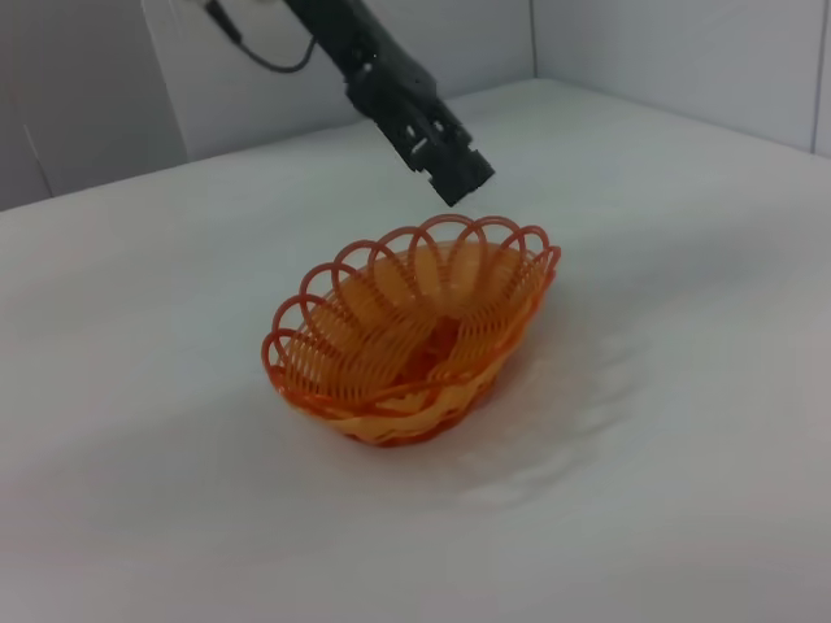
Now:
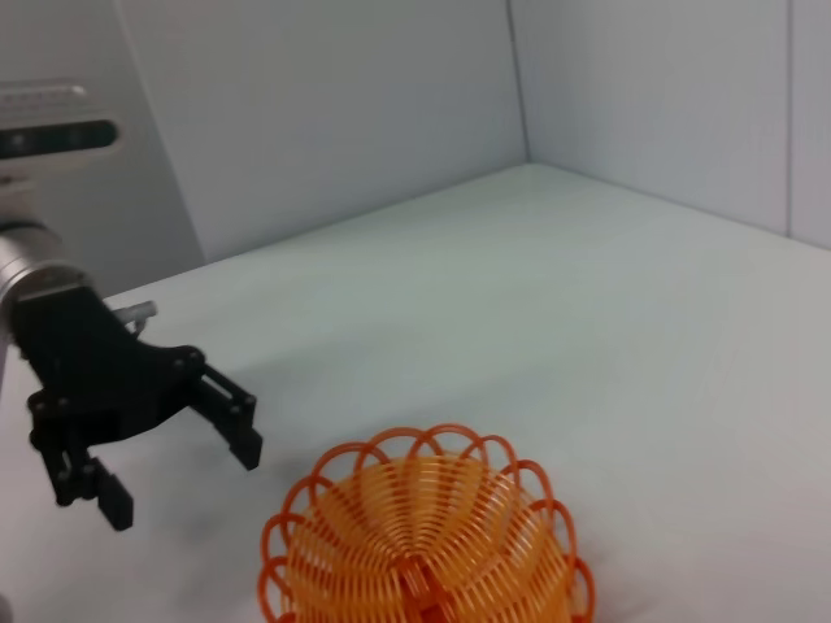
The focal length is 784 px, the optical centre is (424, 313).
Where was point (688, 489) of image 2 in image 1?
[704, 386]
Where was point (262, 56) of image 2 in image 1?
out of view
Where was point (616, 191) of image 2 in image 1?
[628, 107]
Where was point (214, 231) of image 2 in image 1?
[200, 128]
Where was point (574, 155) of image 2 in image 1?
[586, 69]
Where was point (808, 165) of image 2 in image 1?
out of view
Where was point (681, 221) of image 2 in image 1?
[697, 136]
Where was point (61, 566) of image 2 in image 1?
[20, 440]
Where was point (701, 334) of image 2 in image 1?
[719, 241]
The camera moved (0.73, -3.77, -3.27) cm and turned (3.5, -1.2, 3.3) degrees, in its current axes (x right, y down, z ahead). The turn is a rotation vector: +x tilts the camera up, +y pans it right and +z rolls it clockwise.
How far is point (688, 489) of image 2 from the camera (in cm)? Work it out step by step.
Same point in image 1: (704, 386)
Lens distortion: small
With the camera's turn undone = (704, 386) rotated by (-3.5, 1.2, -3.3) degrees = (730, 418)
Disparity in y = 418 - 489 = -71 px
Pixels from centre = 418 - 313 = 105 px
Depth = (focal length * move down - pixels from centre * move ahead) / disparity = (784 * (-3.77) - 105 * (-3.27)) / (-71) = (-2955.68 - (-343.35)) / (-71) = -2612.33 / (-71) = 36.8 cm
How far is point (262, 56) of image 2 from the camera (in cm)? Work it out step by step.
Same point in image 1: out of view, so can't triangulate
Estimated depth: about 79.7 cm
